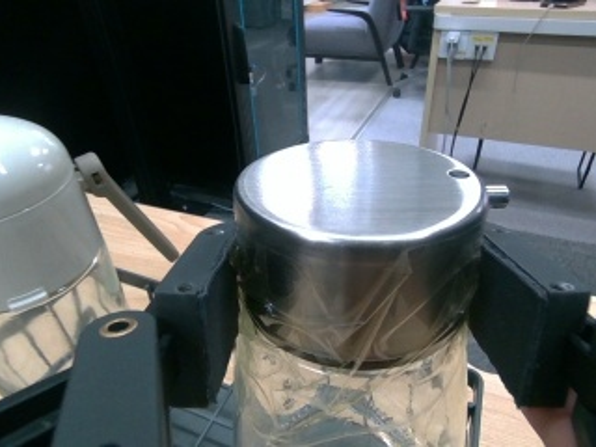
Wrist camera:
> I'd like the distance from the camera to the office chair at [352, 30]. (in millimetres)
Looks like 2848 millimetres.
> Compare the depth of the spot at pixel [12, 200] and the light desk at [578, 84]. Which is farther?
The light desk at [578, 84], by depth.
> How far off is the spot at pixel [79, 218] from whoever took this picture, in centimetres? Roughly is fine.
The camera is 15 centimetres from the spot at pixel [79, 218].
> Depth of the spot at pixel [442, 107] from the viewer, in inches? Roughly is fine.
53 inches or so.
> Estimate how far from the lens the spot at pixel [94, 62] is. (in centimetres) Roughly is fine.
The spot at pixel [94, 62] sits about 123 centimetres away.
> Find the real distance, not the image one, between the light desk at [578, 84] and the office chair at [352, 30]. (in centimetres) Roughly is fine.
I get 199 centimetres.
